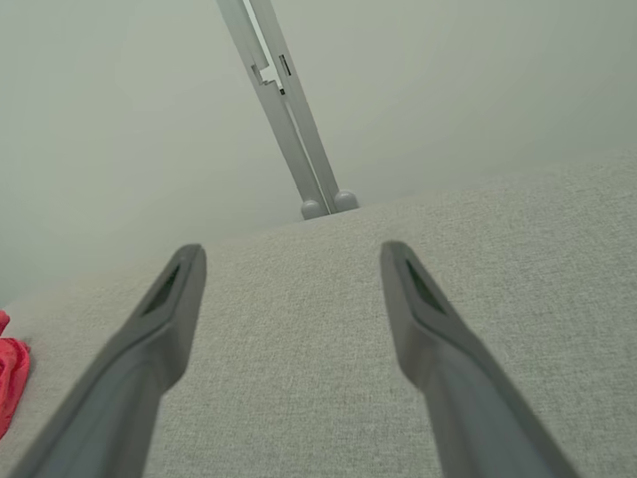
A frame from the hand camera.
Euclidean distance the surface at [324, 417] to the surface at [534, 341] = 0.127 metres
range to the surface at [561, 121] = 0.708 metres
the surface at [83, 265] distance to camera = 1.022 metres
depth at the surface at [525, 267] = 0.314 metres
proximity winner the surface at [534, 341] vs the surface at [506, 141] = the surface at [534, 341]
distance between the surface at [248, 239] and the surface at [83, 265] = 0.712 metres
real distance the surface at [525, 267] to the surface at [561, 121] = 0.502 metres
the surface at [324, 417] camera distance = 0.263 metres
